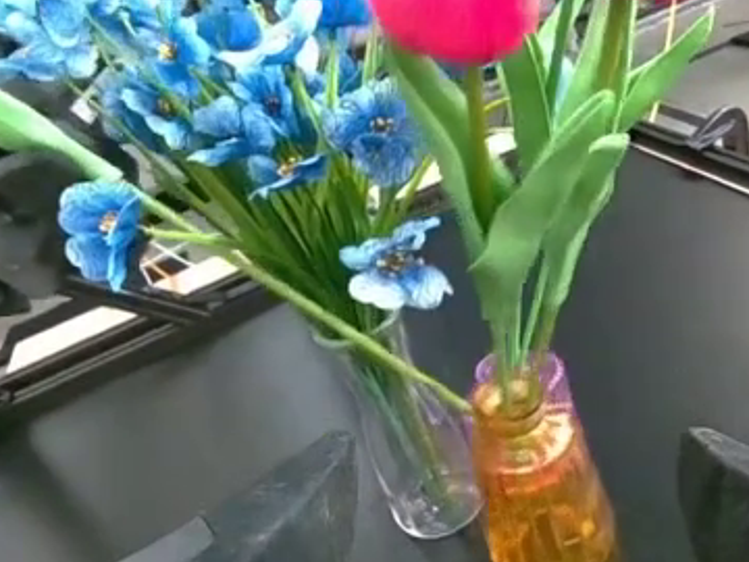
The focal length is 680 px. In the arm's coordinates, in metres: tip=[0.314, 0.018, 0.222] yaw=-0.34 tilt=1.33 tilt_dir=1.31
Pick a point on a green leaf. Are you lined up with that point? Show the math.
Green leaf: pixel (652, 80)
Where the gripper would land if lowered vertically: below the image
Offset right in the image ≈ 0.054 m
Offset up in the image ≈ 0.156 m
Image right, in the arm's axes = (cos(yaw), sin(yaw)) = (cos(-0.34), sin(-0.34)) = (0.943, -0.333)
Image up, in the arm's axes = (-sin(yaw), cos(yaw)) = (0.333, 0.943)
Move = offset right × image right + offset up × image up = 0.054 × (0.943, -0.333) + 0.156 × (0.333, 0.943) = (0.103, 0.129) m
Goal = tip + move = (0.314, 0.018) + (0.103, 0.129) = (0.417, 0.147) m
Distance to move = √(0.103² + 0.129²) = 0.165 m
Lined up (within 0.02 m)? 0.165 ≥ 0.02, so no
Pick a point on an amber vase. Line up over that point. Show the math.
Amber vase: pixel (546, 500)
Where the gripper would land if lowered vertically: below the image
Offset right in the image ≈ -0.022 m
Offset up in the image ≈ 0.137 m
Image right, in the arm's axes = (cos(yaw), sin(yaw)) = (cos(-0.34), sin(-0.34)) = (0.943, -0.333)
Image up, in the arm's axes = (-sin(yaw), cos(yaw)) = (0.333, 0.943)
Move = offset right × image right + offset up × image up = -0.022 × (0.943, -0.333) + 0.137 × (0.333, 0.943) = (0.025, 0.137) m
Goal = tip + move = (0.314, 0.018) + (0.025, 0.137) = (0.339, 0.155) m
Distance to move = √(0.025² + 0.137²) = 0.139 m
Lined up before moving (within 0.02 m)? 0.139 ≥ 0.02, so no
